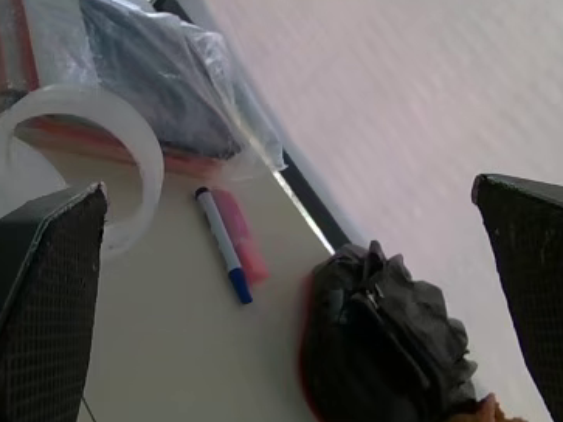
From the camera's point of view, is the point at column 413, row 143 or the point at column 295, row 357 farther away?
The point at column 413, row 143
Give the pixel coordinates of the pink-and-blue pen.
column 228, row 242
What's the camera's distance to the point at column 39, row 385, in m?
0.069 m
